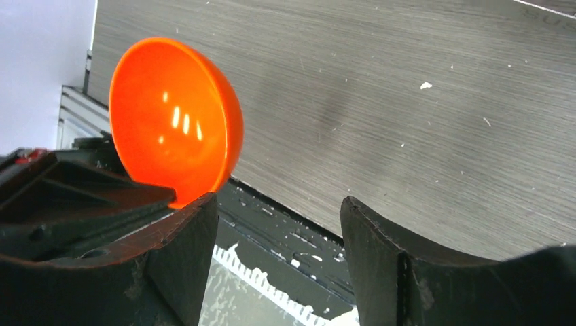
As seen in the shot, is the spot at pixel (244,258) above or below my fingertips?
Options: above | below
below

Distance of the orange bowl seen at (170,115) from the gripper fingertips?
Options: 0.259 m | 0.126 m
0.126 m

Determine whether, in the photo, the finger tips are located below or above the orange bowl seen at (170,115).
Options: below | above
below

